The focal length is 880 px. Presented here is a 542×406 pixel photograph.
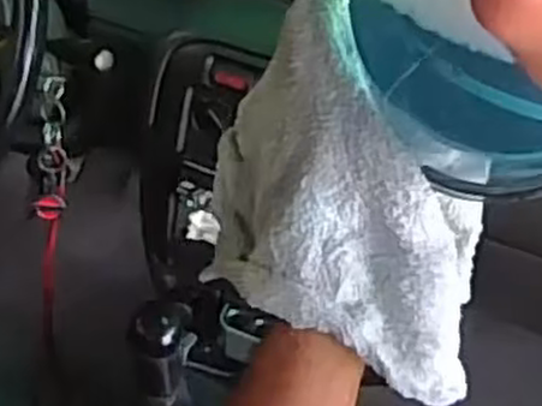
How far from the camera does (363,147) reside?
34.4cm

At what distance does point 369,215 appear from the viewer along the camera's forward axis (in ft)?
1.152

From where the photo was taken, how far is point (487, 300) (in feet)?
4.248

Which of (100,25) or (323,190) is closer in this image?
(323,190)

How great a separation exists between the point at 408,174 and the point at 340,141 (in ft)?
0.096

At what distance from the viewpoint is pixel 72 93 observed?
0.912 meters

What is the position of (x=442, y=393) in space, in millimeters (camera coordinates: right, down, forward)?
(75, 84, 400)

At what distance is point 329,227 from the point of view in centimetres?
35.0

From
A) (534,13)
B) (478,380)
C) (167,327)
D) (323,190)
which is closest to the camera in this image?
(534,13)

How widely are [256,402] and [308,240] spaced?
7.3 cm

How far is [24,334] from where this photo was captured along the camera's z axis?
130.1cm

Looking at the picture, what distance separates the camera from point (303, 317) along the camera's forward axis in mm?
346

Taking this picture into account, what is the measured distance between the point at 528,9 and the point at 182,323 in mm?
519

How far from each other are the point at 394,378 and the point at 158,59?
1.705ft

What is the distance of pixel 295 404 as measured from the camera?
0.364m

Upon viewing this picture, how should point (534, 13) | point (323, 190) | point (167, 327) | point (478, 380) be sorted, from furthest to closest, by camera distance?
point (478, 380)
point (167, 327)
point (323, 190)
point (534, 13)

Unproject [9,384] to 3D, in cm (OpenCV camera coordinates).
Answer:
(-38.7, 26.9, 128.6)

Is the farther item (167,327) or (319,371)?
(167,327)

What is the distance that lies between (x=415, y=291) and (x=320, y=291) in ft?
0.130

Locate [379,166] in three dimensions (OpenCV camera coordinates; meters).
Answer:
(0.041, -0.014, 0.346)

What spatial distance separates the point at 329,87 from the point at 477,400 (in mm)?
1020

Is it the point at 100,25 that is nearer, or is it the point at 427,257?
the point at 427,257

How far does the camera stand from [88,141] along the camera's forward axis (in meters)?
0.937
